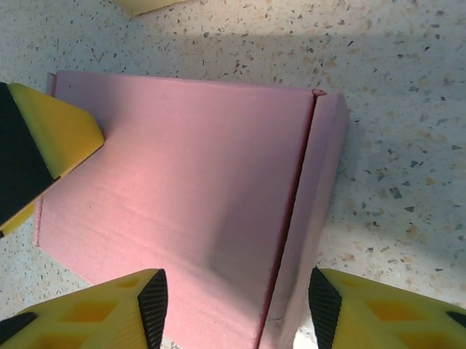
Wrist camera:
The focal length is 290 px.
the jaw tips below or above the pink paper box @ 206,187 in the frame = below
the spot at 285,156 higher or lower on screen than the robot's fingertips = higher
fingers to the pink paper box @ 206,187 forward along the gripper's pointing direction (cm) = 2.4
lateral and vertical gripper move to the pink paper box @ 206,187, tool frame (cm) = left 1.2 / up 2.3
